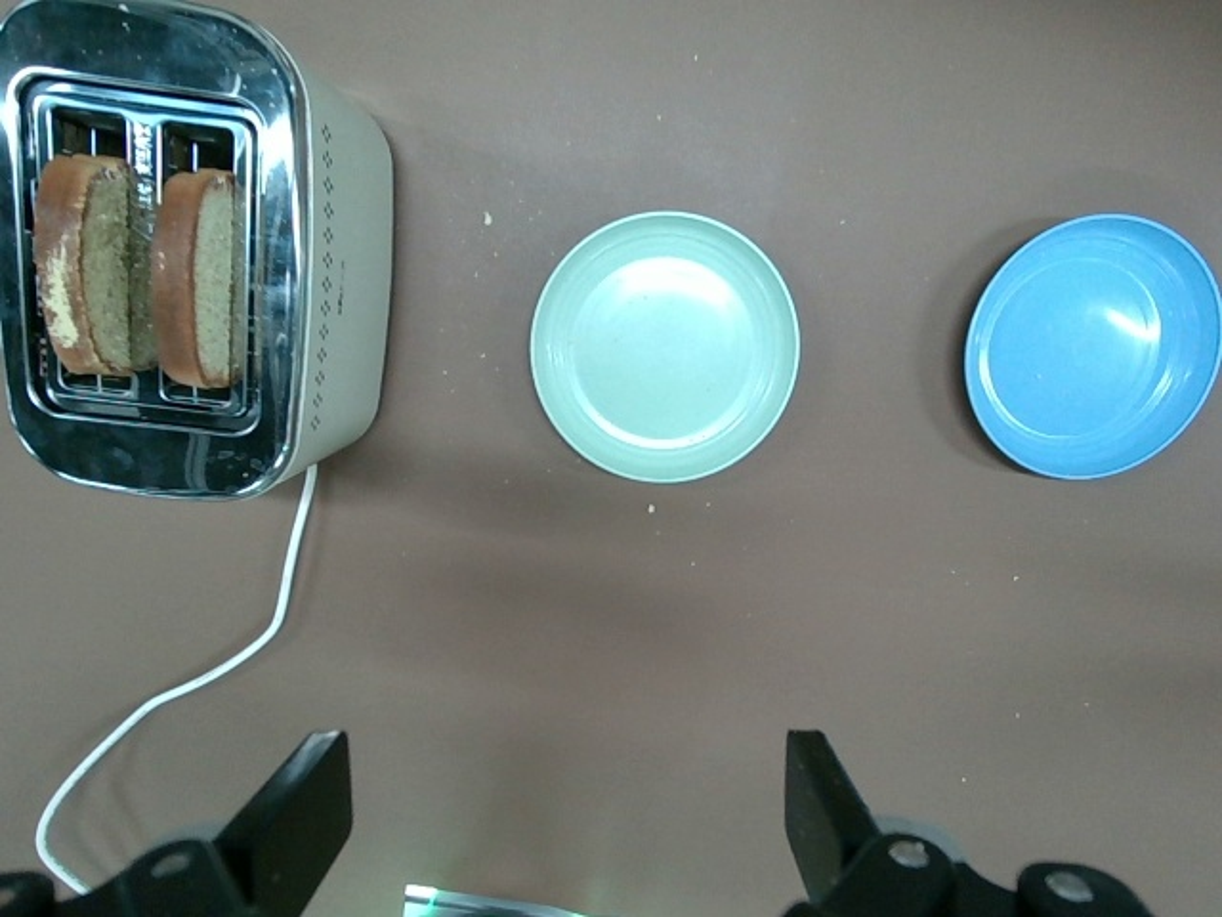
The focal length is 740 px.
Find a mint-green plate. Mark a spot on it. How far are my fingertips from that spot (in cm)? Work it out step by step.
Where the fingertips would meet: pixel (571, 746), depth ≈ 16.4 cm
Mint-green plate: pixel (663, 335), depth ≈ 56.0 cm
Ahead = object depth − fingertip depth = 56.0 − 16.4 = 39.6 cm
Right of the fingertips ≈ 4.5 cm
Down from the fingertips ≈ -16.1 cm
Straight-line distance = √(ahead² + right² + down²) = √(39.6² + 4.5² + (-16.1)²) = 43.0 cm
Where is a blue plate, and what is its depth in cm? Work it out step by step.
Pixel: (1093, 339)
Opposite edges: (1094, 216), (1094, 476)
Apparent size = 476 − 216 = 260 px
Physical size ≈ 19.7 cm
Depth = focal length × physical size / apparent size = 740 × 19.7 / 260 = 56.1 cm
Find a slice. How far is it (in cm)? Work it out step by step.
Pixel: (193, 237)
Opposite edges: (188, 173), (201, 387)
Apparent size = √((201 − 188)² + (387 − 173)²) = 214 px
Physical size ≈ 9.8 cm
Depth = focal length × physical size / apparent size = 740 × 9.8 / 214 = 33.9 cm
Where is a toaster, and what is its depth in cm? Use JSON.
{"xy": [172, 86], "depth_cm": 35.3}
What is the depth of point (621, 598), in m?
0.612
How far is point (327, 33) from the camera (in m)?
0.516
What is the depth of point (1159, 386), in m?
0.569
